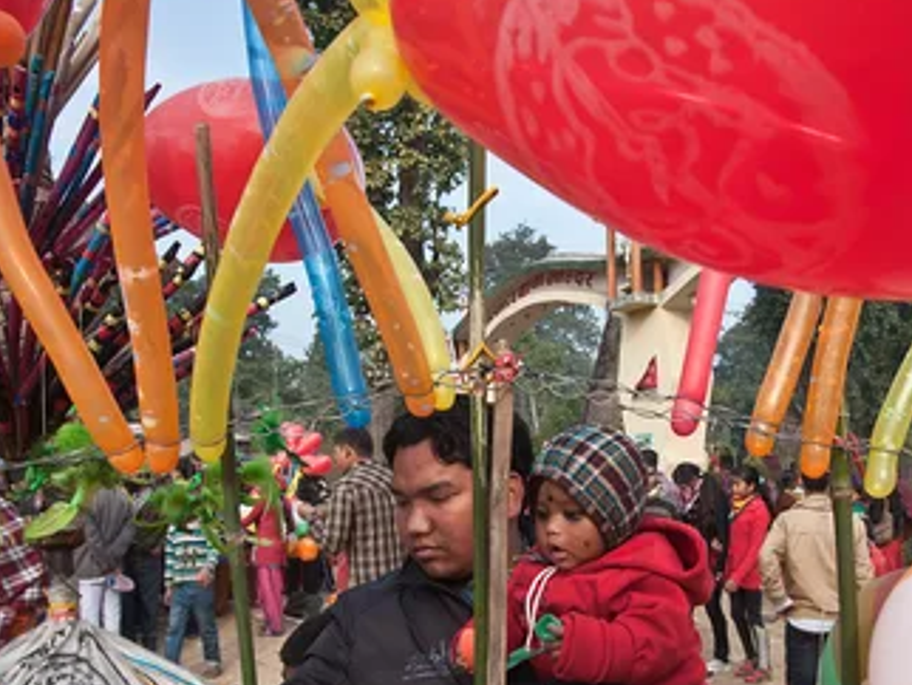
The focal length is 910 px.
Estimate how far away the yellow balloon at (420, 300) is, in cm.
112.8
